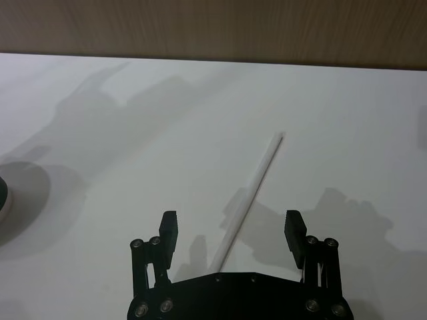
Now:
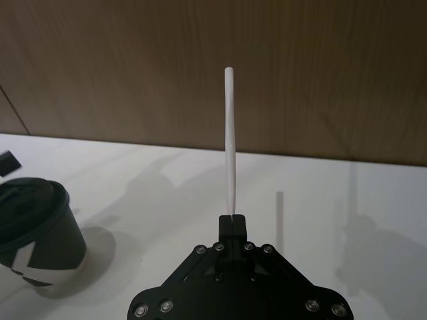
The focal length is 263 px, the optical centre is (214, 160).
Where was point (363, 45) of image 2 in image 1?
out of view
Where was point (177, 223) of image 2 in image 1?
[126, 150]
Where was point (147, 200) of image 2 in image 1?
[84, 124]
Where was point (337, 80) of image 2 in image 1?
out of view
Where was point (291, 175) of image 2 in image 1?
[260, 85]
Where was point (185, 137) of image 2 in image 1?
[128, 42]
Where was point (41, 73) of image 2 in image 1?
out of view
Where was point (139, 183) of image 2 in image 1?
[72, 103]
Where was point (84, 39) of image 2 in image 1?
out of view
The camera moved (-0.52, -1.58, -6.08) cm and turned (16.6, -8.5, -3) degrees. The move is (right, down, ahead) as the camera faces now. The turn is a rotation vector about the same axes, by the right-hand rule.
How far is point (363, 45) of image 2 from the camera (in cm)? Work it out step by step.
Same point in image 1: out of view, so can't triangulate
Depth by eye ≈ 30.2 cm
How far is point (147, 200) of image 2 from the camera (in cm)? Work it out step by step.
Same point in image 1: (84, 124)
Lens distortion: small
Corrected for the turn = (84, 124) rotated by (-16.6, 8.5, 3) degrees = (130, 195)
Disparity in x = 130 - 147 = -17 px
Pixels from centre = 130 - 214 = -84 px
Depth = (focal length · move right - pixels from centre · move ahead) / disparity = (263 · (-0.52) - (-84) · (-6.08)) / (-17) = (-136.76 - 510.72) / (-17) = -647.48 / (-17) = 38.1 cm
